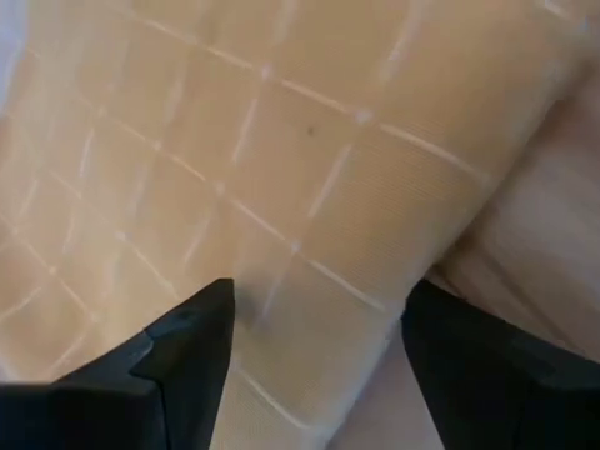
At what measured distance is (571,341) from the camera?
0.085m

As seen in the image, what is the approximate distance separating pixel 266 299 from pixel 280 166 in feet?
0.119

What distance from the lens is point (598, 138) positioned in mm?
87

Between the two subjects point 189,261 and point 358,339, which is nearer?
point 358,339

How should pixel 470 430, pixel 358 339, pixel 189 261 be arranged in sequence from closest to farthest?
1. pixel 470 430
2. pixel 358 339
3. pixel 189 261

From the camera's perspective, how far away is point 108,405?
1.61 inches

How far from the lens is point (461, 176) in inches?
3.52

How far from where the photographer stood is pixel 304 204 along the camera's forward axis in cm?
10.5

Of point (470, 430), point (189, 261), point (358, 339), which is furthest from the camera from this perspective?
point (189, 261)

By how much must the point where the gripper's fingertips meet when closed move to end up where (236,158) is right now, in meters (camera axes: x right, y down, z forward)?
(-0.024, -0.038, 0.009)

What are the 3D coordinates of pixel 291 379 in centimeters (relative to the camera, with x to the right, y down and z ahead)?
(-0.2, 3.9, 10.2)

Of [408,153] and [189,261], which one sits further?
[189,261]

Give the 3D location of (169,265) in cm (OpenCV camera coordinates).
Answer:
(-4.3, 1.3, 12.9)

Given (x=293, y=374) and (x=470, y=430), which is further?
(x=293, y=374)

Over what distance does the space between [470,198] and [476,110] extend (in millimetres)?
19

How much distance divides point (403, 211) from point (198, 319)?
0.051 metres

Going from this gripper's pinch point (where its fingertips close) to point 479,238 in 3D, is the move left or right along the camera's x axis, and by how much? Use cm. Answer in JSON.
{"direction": "right", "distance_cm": 3.5}

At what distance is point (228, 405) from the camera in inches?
4.38

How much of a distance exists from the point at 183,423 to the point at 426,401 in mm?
58

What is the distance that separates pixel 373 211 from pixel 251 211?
0.036 metres

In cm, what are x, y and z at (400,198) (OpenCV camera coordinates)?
(2.3, -0.6, 9.4)

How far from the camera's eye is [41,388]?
3.2 cm

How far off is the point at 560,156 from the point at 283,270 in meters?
0.068

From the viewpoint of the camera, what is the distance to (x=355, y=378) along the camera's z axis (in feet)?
0.324

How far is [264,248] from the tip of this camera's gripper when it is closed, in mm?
20

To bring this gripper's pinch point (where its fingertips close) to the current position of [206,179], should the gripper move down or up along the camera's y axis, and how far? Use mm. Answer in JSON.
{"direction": "up", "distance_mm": 32}

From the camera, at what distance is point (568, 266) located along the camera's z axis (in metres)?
0.087
